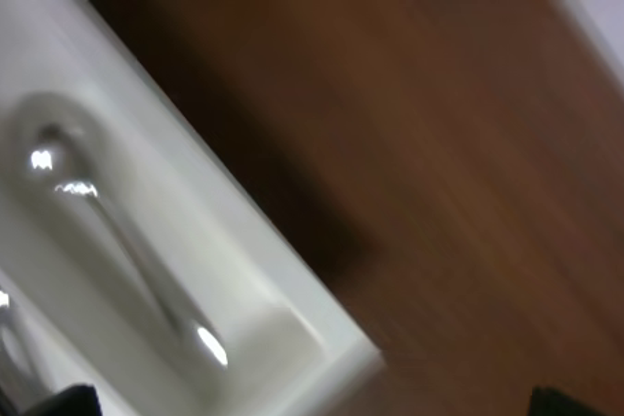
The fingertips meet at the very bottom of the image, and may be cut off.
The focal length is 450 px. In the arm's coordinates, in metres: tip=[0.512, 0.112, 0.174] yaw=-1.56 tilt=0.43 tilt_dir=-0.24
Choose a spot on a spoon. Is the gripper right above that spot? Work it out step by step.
Spoon: pixel (121, 254)
Spot straight below the gripper: (276, 298)
Offset right in the picture: about -0.094 m
Offset up in the picture: about 0.026 m
Picture right, in the arm's axes = (cos(yaw), sin(yaw)) = (cos(-1.56), sin(-1.56)) = (0.011, -1.000)
Picture up, in the arm's axes = (-sin(yaw), cos(yaw)) = (1.000, 0.011)
Move = offset right * picture right + offset up * picture up = -0.094 * (0.011, -1.000) + 0.026 * (1.000, 0.011) = (0.025, 0.094) m
Target = tip + move = (0.512, 0.112) + (0.025, 0.094) = (0.537, 0.206) m
Distance to move = sqrt(0.025^2 + 0.094^2) = 0.097 m
Lined up (within 0.02 m)? 0.097 >= 0.02, so no
